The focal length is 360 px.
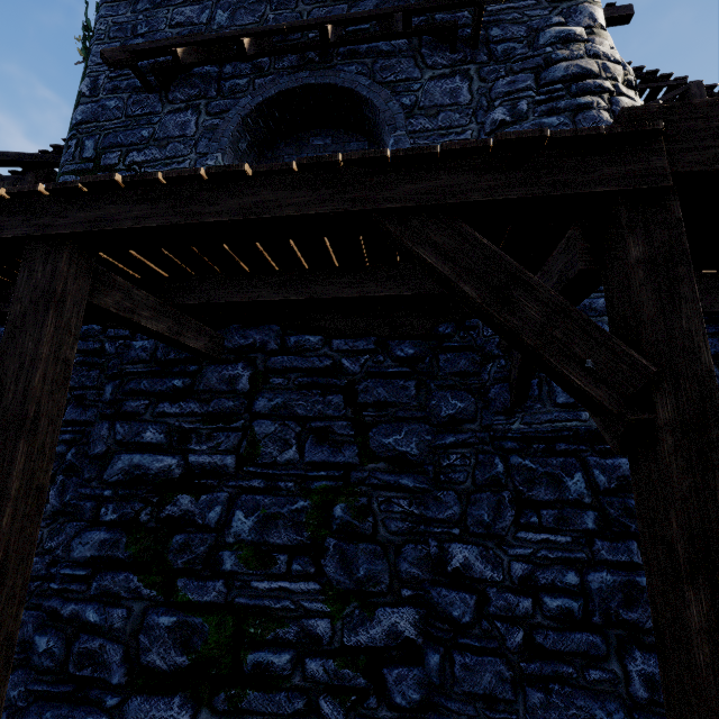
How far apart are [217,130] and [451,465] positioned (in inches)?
259

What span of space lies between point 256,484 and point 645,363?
3.85 m

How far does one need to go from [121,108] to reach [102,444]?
635cm

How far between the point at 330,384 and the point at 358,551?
190 cm

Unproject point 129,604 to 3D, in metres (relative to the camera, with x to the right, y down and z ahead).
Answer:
(-2.44, 2.61, 3.82)

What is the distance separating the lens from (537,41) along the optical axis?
568 cm

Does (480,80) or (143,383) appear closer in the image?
(143,383)

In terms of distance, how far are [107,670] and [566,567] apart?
462cm

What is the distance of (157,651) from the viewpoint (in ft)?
11.7

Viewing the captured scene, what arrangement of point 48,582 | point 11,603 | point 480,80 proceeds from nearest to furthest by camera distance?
1. point 11,603
2. point 48,582
3. point 480,80

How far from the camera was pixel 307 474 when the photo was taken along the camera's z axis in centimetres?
417

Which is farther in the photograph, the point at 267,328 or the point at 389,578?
the point at 267,328

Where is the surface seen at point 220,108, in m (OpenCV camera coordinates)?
(-2.49, -4.50, 6.45)

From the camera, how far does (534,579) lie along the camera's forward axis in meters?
3.45

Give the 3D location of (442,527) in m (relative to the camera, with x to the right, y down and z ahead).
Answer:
(0.88, 1.79, 3.84)

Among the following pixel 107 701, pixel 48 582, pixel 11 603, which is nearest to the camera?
pixel 11 603

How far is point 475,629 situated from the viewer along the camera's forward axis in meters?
3.37

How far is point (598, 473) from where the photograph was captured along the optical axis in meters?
3.67

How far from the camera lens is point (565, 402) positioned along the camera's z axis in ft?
12.0

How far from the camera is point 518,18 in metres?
5.94

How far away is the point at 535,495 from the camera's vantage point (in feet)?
12.2

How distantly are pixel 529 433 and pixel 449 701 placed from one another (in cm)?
261
